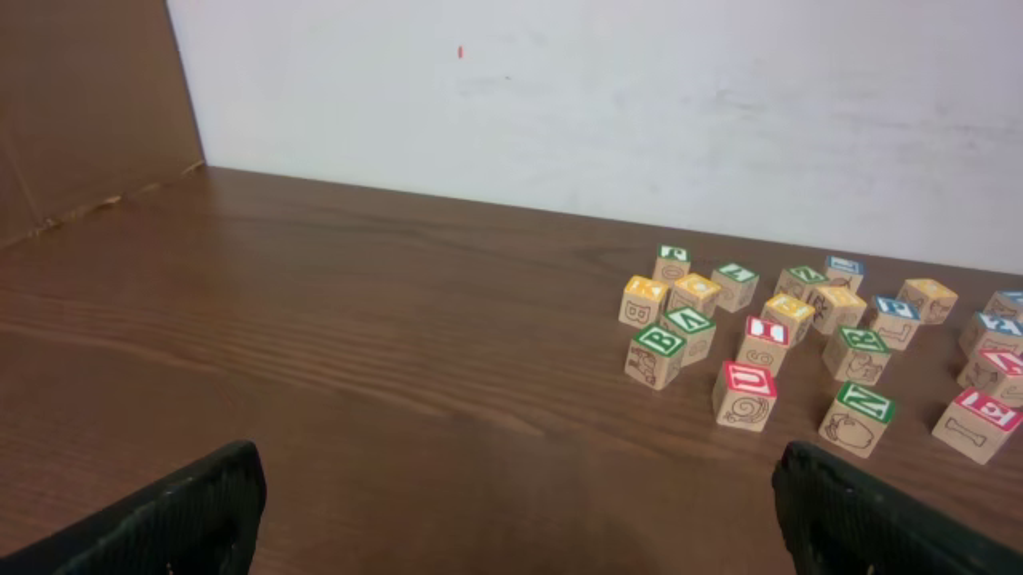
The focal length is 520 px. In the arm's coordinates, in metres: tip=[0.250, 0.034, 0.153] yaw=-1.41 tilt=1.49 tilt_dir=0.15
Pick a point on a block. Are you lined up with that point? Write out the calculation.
Block: pixel (979, 422)
Spot straight below the gripper: below the image
Offset right in the image ≈ 0.297 m
Offset up in the image ≈ 0.166 m
Image right, in the arm's axes = (cos(yaw), sin(yaw)) = (cos(-1.41), sin(-1.41)) = (0.160, -0.987)
Image up, in the arm's axes = (-sin(yaw), cos(yaw)) = (0.987, 0.160)
Move = offset right × image right + offset up × image up = 0.297 × (0.160, -0.987) + 0.166 × (0.987, 0.160) = (0.211, -0.267) m
New position = tip + move = (0.250, 0.034) + (0.211, -0.267) = (0.461, -0.233) m
Distance to move = √(0.211² + (-0.267)²) = 0.340 m
Lined up (within 0.02 m)? 0.340 ≥ 0.02, so no
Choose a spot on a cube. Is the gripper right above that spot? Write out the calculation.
Cube: pixel (860, 412)
Spot straight below the gripper: below the image
Offset right in the image ≈ 0.221 m
Offset up in the image ≈ 0.165 m
Image right, in the arm's axes = (cos(yaw), sin(yaw)) = (cos(-1.41), sin(-1.41)) = (0.160, -0.987)
Image up, in the arm's axes = (-sin(yaw), cos(yaw)) = (0.987, 0.160)
Move = offset right × image right + offset up × image up = 0.221 × (0.160, -0.987) + 0.165 × (0.987, 0.160) = (0.198, -0.192) m
New position = tip + move = (0.250, 0.034) + (0.198, -0.192) = (0.448, -0.158) m
Distance to move = √(0.198² + (-0.192)²) = 0.276 m
Lined up (within 0.02 m)? 0.276 ≥ 0.02, so no
